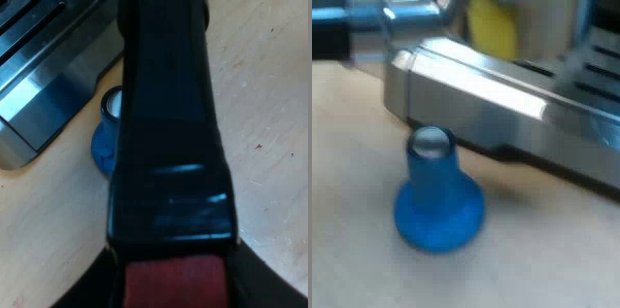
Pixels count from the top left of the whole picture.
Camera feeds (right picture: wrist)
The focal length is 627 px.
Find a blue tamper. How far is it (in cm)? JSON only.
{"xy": [436, 197], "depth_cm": 32.2}
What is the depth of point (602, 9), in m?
0.39
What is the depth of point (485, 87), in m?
0.35
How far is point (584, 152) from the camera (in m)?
0.34
